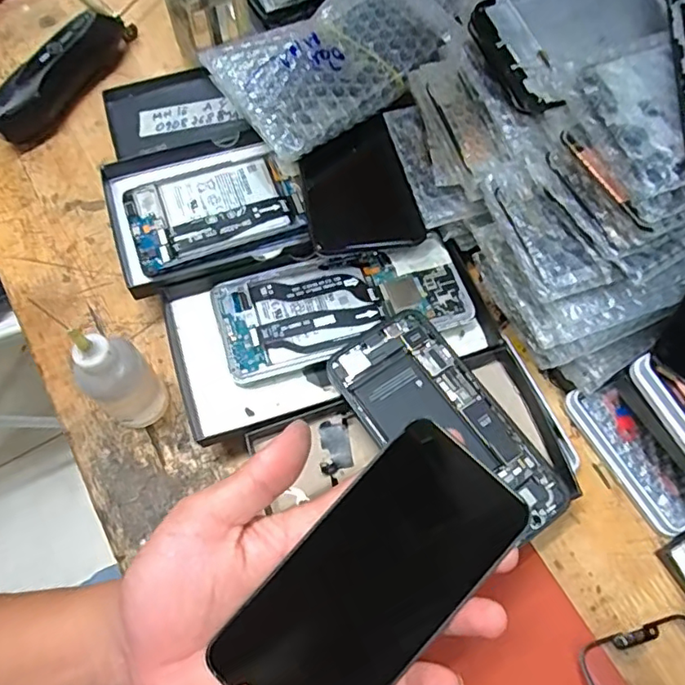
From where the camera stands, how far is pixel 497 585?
31.1cm

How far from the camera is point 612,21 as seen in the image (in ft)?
0.99

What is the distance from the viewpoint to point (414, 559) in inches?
9.38

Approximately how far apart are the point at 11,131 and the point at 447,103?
32.8cm

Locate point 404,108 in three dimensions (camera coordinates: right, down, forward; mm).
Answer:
(43, -160, 384)

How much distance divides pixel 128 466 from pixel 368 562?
0.18 metres

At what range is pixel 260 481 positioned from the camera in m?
0.25

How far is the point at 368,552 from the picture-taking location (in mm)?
242

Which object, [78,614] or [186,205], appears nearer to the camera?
[78,614]

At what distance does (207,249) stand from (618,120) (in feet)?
0.81

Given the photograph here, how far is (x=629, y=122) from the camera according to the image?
25.0cm

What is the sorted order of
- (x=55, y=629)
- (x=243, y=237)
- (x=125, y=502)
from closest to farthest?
(x=55, y=629), (x=125, y=502), (x=243, y=237)

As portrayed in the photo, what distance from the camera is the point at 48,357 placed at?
0.38 metres

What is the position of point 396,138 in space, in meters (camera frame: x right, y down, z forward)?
(0.036, -0.136, 0.375)

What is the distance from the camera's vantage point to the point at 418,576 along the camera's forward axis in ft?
0.78

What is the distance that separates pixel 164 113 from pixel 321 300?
0.20 meters

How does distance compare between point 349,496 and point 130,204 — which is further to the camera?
point 130,204

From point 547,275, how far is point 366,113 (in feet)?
0.56

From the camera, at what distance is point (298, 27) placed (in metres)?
0.38

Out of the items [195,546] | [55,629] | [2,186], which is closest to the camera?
[195,546]

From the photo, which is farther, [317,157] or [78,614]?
[317,157]

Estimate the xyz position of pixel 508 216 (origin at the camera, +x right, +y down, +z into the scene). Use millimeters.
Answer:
(92, -70, 309)

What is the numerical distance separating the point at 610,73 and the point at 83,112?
0.39m
